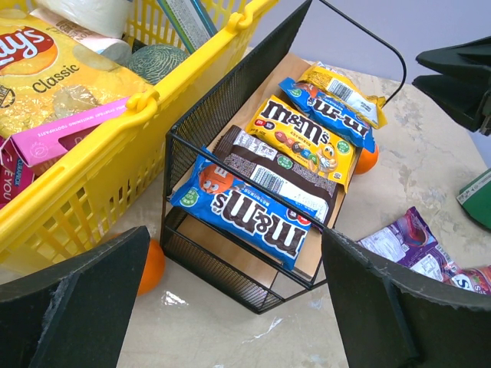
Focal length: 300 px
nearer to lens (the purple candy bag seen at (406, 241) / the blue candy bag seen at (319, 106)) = blue candy bag
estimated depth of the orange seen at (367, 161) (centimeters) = 52.8
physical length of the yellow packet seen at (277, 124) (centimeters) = 12.0
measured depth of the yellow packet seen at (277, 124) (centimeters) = 32.1
